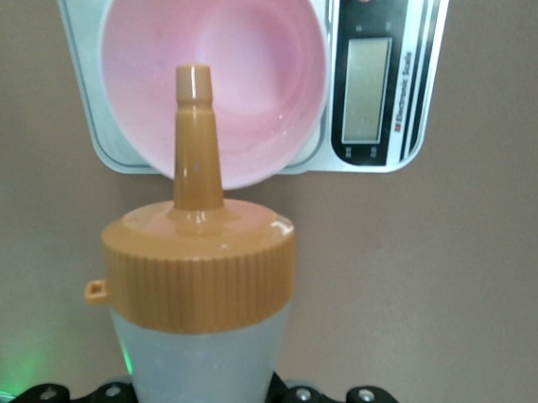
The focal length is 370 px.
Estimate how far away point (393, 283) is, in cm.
27.9
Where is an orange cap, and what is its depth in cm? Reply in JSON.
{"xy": [199, 270], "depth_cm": 7.8}
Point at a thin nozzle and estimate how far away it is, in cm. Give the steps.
Pixel: (195, 133)
Endpoints: (198, 64), (198, 210)
Size in pixels = 210 - 64 = 146 px
True size: about 3.6 cm
Distance = focal length * true size / size in pixels = 370 * 3.6 / 146 = 9.1 cm
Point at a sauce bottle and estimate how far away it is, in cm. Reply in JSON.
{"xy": [200, 373], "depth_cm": 9.0}
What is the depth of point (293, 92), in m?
0.182
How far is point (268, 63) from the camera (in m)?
0.187
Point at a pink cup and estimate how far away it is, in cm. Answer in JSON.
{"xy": [246, 94], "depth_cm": 19.5}
